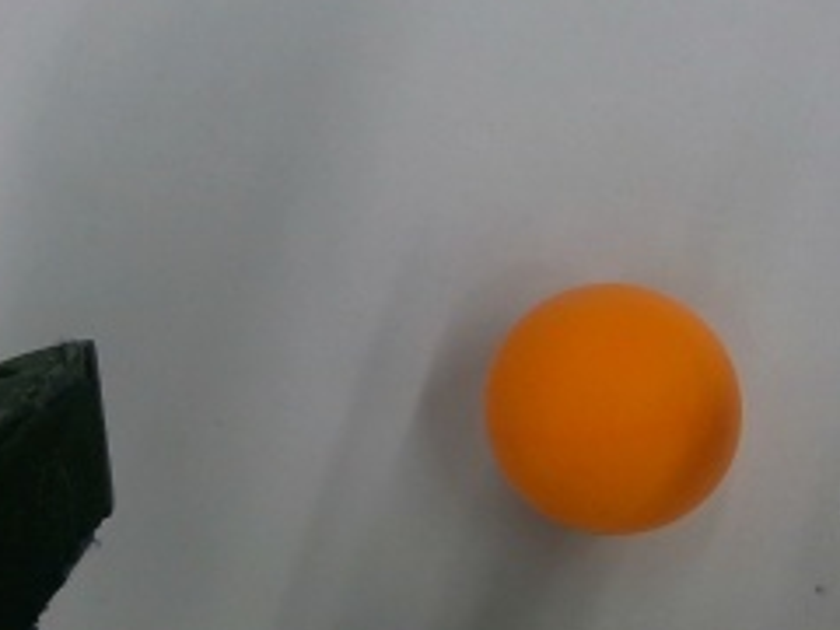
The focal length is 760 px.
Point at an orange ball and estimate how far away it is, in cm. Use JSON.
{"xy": [614, 407], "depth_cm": 11.1}
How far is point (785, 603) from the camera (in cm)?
14.0
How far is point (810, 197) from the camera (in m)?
0.144
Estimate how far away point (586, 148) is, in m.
0.150
